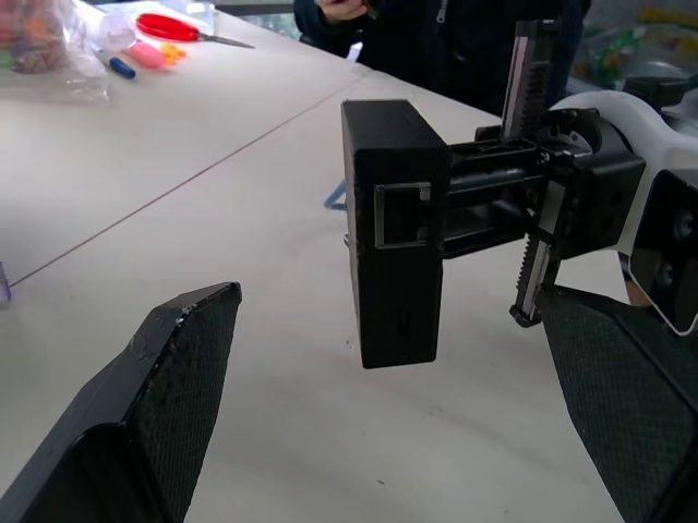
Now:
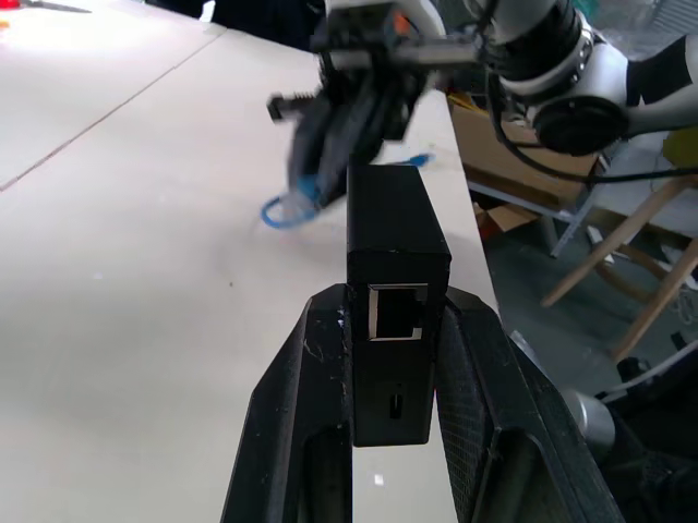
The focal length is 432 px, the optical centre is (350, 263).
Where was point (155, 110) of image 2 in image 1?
[293, 143]
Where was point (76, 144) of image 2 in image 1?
[217, 169]
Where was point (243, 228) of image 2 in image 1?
hidden
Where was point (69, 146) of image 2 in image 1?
[210, 170]
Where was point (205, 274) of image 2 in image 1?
[316, 326]
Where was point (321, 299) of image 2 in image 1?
on the gripper
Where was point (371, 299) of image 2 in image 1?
on the gripper
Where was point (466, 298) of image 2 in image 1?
on the gripper
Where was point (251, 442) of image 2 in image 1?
on the gripper
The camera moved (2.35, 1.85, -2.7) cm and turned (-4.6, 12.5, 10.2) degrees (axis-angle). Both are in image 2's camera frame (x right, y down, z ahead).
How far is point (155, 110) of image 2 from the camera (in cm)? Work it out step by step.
Same point in image 1: (293, 143)
Lens distortion: small
Without the rotation = (293, 143) rotated by (4.6, -12.5, -10.2) degrees = (164, 118)
Disparity in x = 164 - 155 = 9 px, too small to triangulate
Estimated depth ≈ 42.2 cm
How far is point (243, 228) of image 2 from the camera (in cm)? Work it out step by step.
Same point in image 1: hidden, so can't triangulate
Estimated depth ≈ 31.9 cm
